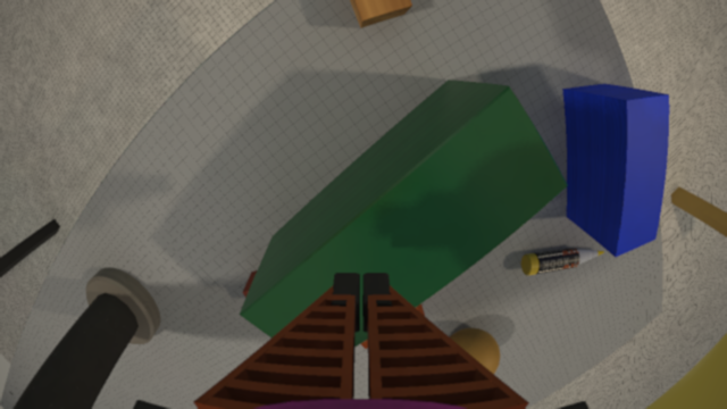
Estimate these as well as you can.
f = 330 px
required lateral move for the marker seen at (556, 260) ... Right
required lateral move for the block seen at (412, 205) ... Right
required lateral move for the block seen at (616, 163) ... Right
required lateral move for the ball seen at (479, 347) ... Right
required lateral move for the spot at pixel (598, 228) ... Right
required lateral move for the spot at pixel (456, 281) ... Right
